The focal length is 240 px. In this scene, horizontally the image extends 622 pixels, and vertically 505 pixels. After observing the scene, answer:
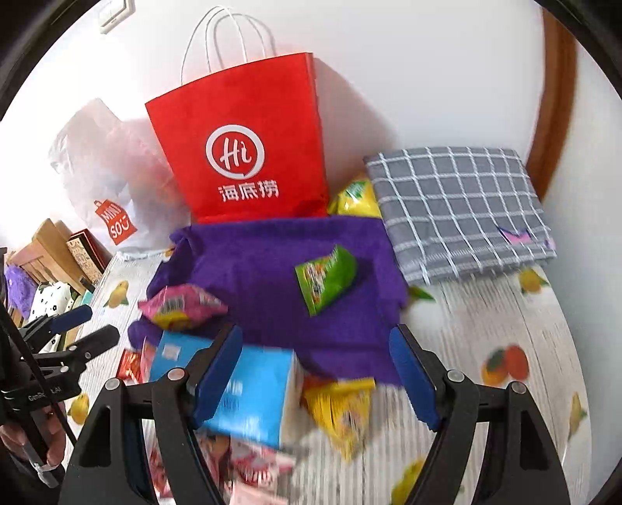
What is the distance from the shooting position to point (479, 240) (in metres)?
0.295

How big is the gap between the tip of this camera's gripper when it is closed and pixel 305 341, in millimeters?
146

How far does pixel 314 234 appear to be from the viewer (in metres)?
0.365

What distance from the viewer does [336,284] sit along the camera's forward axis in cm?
27.6

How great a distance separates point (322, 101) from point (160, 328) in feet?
1.344

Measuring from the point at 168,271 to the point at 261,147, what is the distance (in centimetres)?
23.1

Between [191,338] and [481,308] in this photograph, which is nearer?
[191,338]

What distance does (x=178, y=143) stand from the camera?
0.265m

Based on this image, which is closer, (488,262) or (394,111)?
(488,262)

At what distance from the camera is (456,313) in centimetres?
26.4

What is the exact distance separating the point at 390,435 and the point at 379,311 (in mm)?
142

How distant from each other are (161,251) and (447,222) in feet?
1.677

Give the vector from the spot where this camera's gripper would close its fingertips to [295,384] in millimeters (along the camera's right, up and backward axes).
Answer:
(-20, -76, -75)

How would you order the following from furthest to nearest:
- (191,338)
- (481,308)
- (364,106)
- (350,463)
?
(364,106) > (481,308) > (191,338) > (350,463)

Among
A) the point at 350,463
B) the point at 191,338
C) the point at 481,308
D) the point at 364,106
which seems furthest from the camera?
the point at 364,106

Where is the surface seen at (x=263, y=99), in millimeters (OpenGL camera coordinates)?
(-63, 195, -230)

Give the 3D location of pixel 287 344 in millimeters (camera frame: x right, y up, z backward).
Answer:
(-33, -93, -265)

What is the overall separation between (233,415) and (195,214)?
1.087 ft

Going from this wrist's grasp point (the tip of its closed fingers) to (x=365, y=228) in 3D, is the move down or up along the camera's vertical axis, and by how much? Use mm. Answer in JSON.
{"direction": "up", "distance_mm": 89}

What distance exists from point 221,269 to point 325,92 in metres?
0.327

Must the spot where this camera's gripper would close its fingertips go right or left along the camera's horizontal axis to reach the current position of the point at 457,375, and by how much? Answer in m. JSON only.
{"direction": "right", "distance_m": 0.049}

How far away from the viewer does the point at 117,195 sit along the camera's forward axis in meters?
0.276

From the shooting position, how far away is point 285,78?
0.212 meters

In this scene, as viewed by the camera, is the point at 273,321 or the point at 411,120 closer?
the point at 273,321

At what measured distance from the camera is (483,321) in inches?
9.82

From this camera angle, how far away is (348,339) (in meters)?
0.260

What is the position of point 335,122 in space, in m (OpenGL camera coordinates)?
(0.032, 0.236, -0.349)
